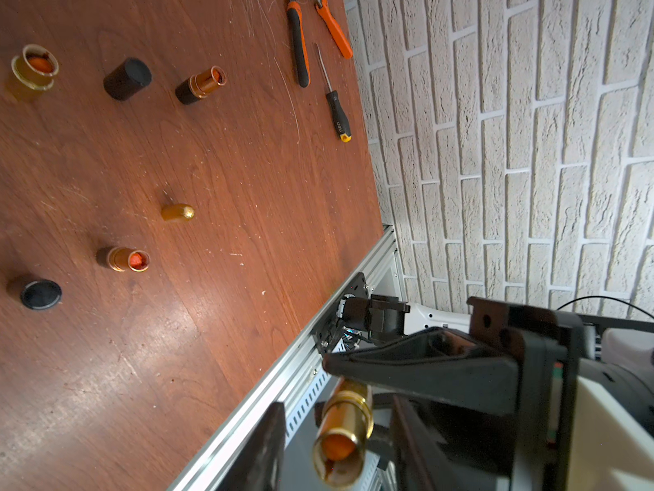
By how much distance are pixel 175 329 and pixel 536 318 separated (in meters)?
0.33

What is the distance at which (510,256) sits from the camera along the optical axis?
0.63m

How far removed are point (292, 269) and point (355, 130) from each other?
330mm

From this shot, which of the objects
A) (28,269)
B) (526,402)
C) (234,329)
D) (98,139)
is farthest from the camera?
(234,329)

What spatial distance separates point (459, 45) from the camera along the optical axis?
526 mm

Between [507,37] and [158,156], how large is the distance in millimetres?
591

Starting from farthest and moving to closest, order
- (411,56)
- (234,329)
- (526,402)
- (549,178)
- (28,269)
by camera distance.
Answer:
(411,56) → (549,178) → (234,329) → (28,269) → (526,402)

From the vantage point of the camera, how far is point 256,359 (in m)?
0.40

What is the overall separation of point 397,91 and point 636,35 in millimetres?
381

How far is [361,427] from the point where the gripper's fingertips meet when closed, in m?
0.01

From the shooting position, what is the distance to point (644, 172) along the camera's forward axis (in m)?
0.45

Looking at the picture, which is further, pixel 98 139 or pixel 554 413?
pixel 98 139

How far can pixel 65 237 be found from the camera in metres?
0.24

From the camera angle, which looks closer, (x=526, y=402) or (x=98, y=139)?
(x=526, y=402)

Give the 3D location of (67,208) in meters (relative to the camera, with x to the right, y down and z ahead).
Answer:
(-0.216, -0.029, 0.243)

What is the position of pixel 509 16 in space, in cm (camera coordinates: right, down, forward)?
(31.8, -37.1, 47.0)

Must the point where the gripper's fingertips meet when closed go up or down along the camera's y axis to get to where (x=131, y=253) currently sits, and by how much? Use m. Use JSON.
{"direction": "up", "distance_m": 0.046}

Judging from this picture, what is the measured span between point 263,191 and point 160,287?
17.6 centimetres

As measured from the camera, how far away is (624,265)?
20.42 inches

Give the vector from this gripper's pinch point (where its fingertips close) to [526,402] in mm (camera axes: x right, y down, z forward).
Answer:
(79, 9, 16)

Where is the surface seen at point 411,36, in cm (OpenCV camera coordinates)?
(17.5, -40.1, 56.5)

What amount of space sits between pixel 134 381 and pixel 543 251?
75.2cm

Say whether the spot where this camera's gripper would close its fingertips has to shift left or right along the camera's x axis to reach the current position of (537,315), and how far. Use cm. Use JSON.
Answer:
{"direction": "right", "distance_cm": 9.5}

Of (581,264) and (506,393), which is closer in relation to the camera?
(506,393)

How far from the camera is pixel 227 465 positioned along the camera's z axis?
362 millimetres

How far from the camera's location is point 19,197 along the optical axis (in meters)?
0.22

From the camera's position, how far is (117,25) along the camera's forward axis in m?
0.27
